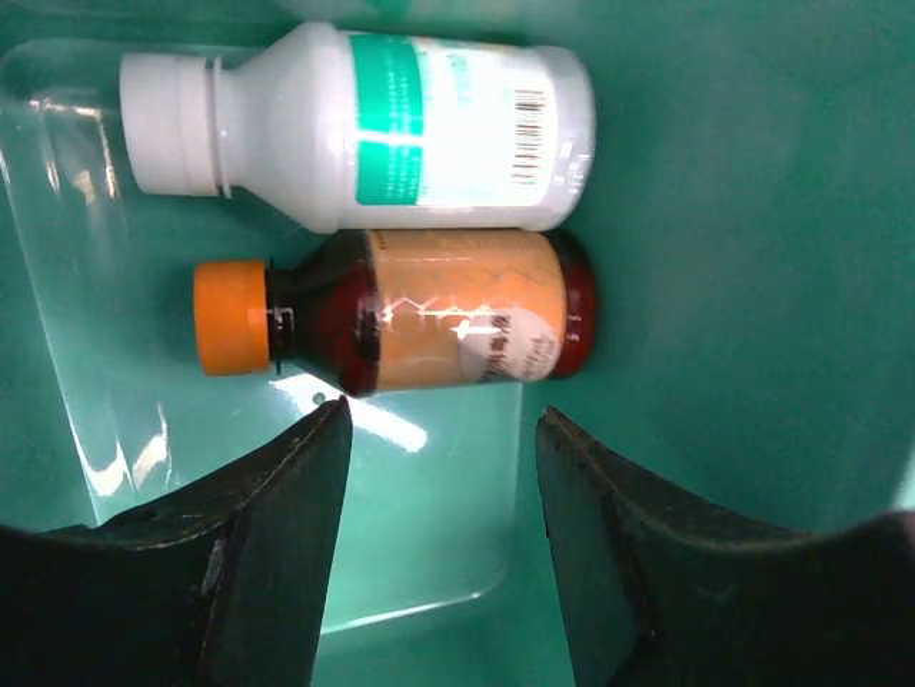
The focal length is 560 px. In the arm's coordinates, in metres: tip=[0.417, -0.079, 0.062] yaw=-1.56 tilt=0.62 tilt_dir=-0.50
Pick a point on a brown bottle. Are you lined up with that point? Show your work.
Brown bottle: at (398, 308)
Where the gripper would land if lowered vertically: (403, 366)
Error right in the picture ≈ -0.011 m
Error up in the picture ≈ 0.031 m
Picture right, in the arm's axes = (cos(yaw), sin(yaw)) = (cos(-1.56), sin(-1.56)) = (0.011, -1.000)
Picture up, in the arm's axes = (-sin(yaw), cos(yaw)) = (1.000, 0.011)
Move = error right * picture right + error up * picture up = -0.011 * (0.011, -1.000) + 0.031 * (1.000, 0.011) = (0.031, 0.011) m
New position = tip + move = (0.417, -0.079) + (0.031, 0.011) = (0.448, -0.068) m
Length of the move = sqrt(0.031^2 + 0.011^2) = 0.033 m
Lined up (within 0.02 m)? 0.033 >= 0.02, so no
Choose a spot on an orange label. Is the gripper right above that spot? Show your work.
Orange label: at (472, 304)
Where the gripper would land if lowered vertically: (403, 366)
Error right in the picture ≈ 0.008 m
Error up in the picture ≈ 0.030 m
Picture right, in the arm's axes = (cos(yaw), sin(yaw)) = (cos(-1.56), sin(-1.56)) = (0.011, -1.000)
Picture up, in the arm's axes = (-sin(yaw), cos(yaw)) = (1.000, 0.011)
Move = error right * picture right + error up * picture up = 0.008 * (0.011, -1.000) + 0.030 * (1.000, 0.011) = (0.030, -0.008) m
New position = tip + move = (0.417, -0.079) + (0.030, -0.008) = (0.447, -0.087) m
Length of the move = sqrt(0.030^2 + (-0.008)^2) = 0.031 m
Lined up (within 0.02 m)? 0.031 >= 0.02, so no
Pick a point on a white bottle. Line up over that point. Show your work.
White bottle: at (350, 129)
Where the gripper would land if lowered vertically: (403, 366)
Error right in the picture ≈ -0.020 m
Error up in the picture ≈ 0.071 m
Picture right, in the arm's axes = (cos(yaw), sin(yaw)) = (cos(-1.56), sin(-1.56)) = (0.011, -1.000)
Picture up, in the arm's axes = (-sin(yaw), cos(yaw)) = (1.000, 0.011)
Move = error right * picture right + error up * picture up = -0.020 * (0.011, -1.000) + 0.071 * (1.000, 0.011) = (0.071, 0.021) m
New position = tip + move = (0.417, -0.079) + (0.071, 0.021) = (0.488, -0.058) m
Length of the move = sqrt(0.071^2 + 0.021^2) = 0.074 m
Lined up to begin with (within 0.02 m)? 0.074 >= 0.02, so no
